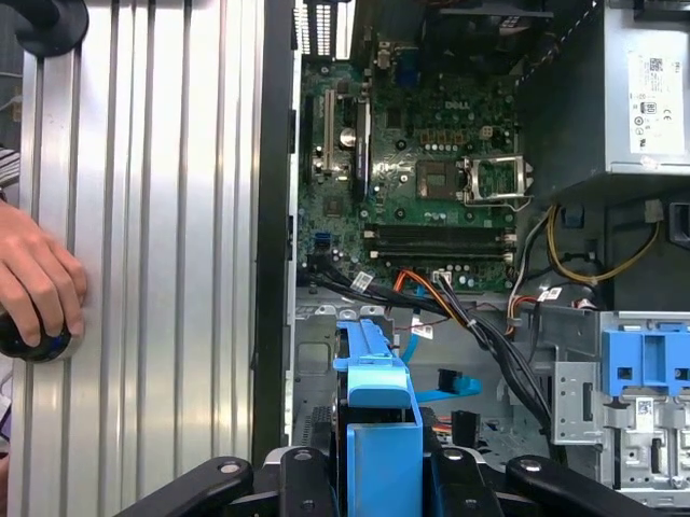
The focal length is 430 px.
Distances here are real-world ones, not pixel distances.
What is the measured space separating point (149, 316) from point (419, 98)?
0.38 metres

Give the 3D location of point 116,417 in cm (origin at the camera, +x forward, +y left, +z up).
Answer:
(45.4, 24.1, -16.5)

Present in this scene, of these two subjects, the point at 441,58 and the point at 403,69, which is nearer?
the point at 441,58

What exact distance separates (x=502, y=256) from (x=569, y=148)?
0.409 feet

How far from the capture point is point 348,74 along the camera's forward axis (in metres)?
0.46

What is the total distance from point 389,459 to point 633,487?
303 millimetres

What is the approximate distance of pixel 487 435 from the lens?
1.445 feet

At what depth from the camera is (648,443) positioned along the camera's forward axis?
12.22 inches

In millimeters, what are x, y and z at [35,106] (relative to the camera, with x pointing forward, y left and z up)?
(467, 340, 174)

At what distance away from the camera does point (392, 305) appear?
39.7cm

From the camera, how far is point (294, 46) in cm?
30.5

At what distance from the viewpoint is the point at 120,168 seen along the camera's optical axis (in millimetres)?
467

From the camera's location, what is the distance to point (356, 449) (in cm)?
11.4

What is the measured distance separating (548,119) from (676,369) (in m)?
0.24

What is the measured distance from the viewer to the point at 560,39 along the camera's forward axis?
38.5 centimetres

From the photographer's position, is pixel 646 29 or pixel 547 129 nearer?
pixel 646 29

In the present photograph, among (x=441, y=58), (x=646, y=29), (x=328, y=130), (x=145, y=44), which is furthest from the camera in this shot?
(x=145, y=44)

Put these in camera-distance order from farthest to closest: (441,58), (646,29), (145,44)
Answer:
(145,44), (441,58), (646,29)

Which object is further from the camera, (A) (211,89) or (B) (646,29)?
(A) (211,89)

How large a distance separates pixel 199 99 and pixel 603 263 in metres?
0.48

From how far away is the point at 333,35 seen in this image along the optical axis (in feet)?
1.35

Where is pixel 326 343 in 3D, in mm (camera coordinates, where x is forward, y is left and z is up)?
(462, 17, -86)

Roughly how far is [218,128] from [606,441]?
463 mm
